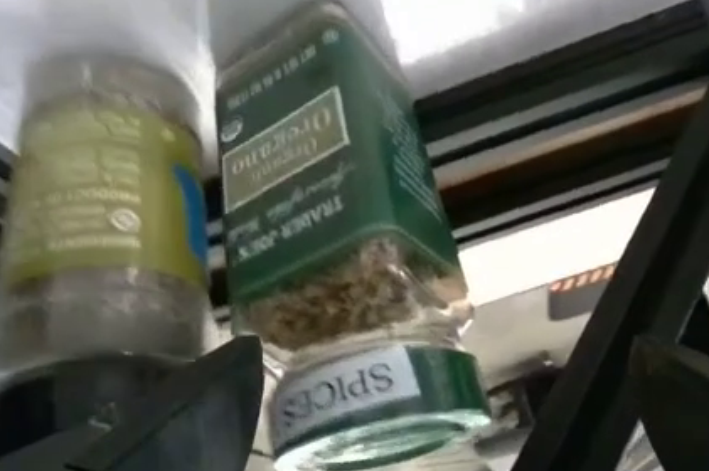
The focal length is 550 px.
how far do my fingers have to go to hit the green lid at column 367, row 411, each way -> 1.8 centimeters to the left, 0.3 centimeters down, 1.0 centimeters back
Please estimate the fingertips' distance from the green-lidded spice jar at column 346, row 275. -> 2.9 centimeters
